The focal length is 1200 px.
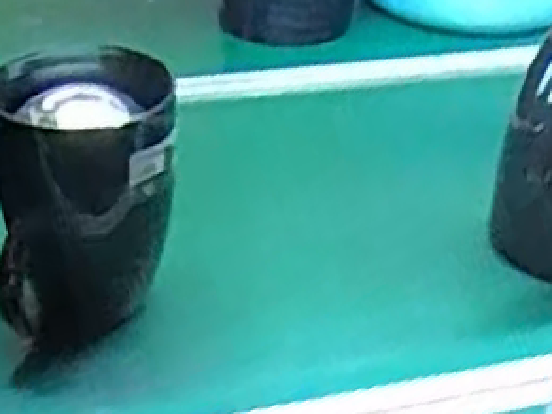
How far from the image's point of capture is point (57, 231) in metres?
0.892

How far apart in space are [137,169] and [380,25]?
0.781 meters

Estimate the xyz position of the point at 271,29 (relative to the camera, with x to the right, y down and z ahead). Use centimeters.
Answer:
(-0.6, -22.0, 148.3)

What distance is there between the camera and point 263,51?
59.40 inches

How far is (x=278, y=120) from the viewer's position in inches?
50.33

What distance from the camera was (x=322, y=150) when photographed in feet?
4.304

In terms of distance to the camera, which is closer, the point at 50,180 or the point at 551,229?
the point at 50,180

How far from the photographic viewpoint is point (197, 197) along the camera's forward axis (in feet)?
4.279

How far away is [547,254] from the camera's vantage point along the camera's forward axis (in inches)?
40.70

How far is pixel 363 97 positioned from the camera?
128.9cm

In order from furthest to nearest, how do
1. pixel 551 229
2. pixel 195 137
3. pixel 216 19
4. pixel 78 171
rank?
pixel 216 19
pixel 195 137
pixel 551 229
pixel 78 171

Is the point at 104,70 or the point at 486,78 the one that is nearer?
the point at 104,70

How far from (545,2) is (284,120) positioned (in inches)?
16.78

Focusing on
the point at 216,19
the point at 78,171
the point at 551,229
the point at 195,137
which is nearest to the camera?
the point at 78,171

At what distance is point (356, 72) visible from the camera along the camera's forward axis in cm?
128.7

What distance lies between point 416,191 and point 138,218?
530mm

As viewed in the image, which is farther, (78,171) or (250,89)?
(250,89)

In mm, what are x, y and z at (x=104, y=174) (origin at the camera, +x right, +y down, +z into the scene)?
(-118, -23, 845)

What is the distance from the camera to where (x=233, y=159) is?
1.283 m

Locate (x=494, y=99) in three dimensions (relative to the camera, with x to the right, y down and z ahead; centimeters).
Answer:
(24.1, -11.9, 130.9)

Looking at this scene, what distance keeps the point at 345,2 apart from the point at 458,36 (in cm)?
17.6
